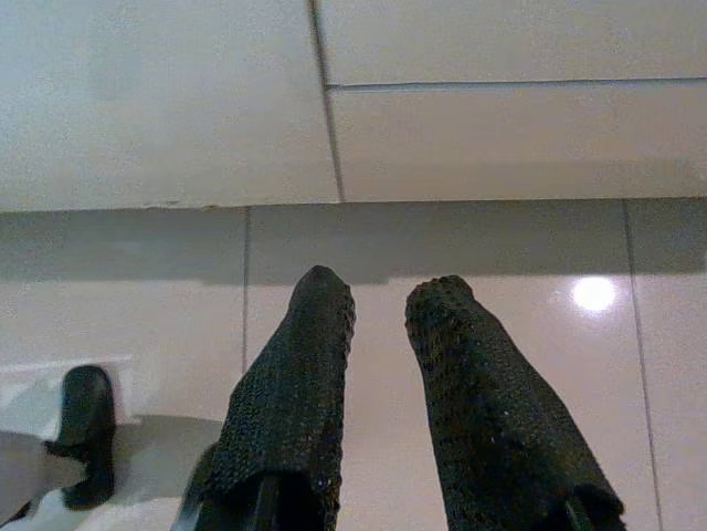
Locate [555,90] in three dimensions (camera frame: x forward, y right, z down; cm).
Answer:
(36.1, 16.7, -14.0)

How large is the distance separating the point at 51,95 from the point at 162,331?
40.9cm

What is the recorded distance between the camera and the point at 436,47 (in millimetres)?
305

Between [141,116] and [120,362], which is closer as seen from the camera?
[141,116]

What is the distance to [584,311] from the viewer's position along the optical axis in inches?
26.31

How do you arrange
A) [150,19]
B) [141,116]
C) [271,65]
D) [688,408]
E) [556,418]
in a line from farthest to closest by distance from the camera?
[688,408], [141,116], [271,65], [150,19], [556,418]

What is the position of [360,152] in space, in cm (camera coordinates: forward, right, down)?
(46.4, 0.8, -11.3)

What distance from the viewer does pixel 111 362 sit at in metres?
0.67

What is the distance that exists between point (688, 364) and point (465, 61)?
0.60 metres

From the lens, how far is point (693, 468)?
2.004 feet

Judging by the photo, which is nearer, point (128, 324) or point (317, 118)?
point (317, 118)

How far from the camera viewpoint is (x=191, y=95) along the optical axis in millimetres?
356

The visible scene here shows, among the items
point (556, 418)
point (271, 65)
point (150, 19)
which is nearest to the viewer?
point (556, 418)

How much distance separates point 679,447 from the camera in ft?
2.03

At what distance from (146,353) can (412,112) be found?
53.9cm

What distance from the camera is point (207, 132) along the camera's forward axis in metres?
0.41

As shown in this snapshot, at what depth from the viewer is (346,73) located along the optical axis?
0.34 meters

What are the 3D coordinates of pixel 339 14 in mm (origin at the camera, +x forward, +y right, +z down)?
(276, -8, -154)

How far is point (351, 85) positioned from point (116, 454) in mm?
617

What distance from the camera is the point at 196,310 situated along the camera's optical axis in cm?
68.1

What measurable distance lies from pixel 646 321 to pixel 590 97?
17.29 inches

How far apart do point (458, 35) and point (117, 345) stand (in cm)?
64.4

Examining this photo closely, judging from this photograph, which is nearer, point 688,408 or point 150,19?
point 150,19
